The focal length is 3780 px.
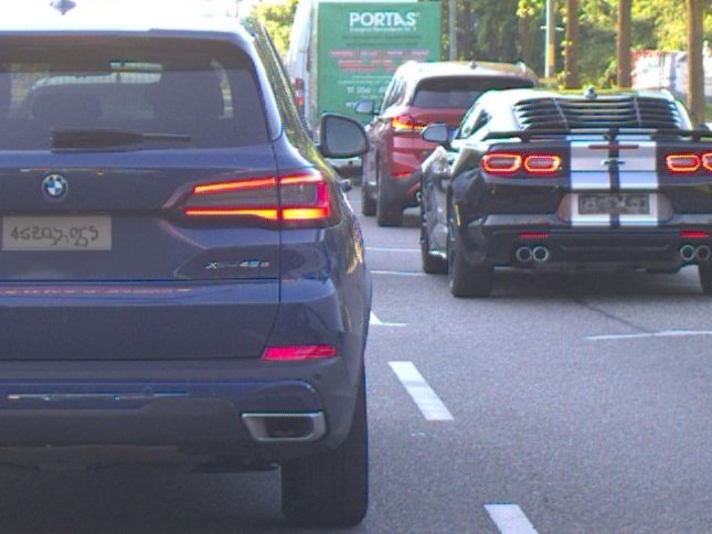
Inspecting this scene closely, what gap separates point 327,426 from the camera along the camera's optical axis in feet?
36.7

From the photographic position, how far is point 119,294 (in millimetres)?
11114

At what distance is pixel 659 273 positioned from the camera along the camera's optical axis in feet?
76.6

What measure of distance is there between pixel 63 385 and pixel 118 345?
0.20 m

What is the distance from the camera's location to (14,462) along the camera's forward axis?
11.1 meters

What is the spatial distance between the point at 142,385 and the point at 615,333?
10598 mm

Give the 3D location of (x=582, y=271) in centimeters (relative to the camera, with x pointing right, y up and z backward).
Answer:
(138, -3, -2327)

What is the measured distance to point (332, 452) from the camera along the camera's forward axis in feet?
37.2

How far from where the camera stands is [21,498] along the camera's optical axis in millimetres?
11372

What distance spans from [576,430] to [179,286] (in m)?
5.29

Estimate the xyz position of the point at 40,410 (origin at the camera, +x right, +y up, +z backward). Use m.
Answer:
(-0.92, -0.42, -11.09)

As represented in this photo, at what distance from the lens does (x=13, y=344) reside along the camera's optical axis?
11.1 m

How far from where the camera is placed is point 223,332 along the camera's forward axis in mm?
11133

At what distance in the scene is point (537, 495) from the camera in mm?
13813

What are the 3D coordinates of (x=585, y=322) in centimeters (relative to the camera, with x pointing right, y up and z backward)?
(137, -33, -2266)
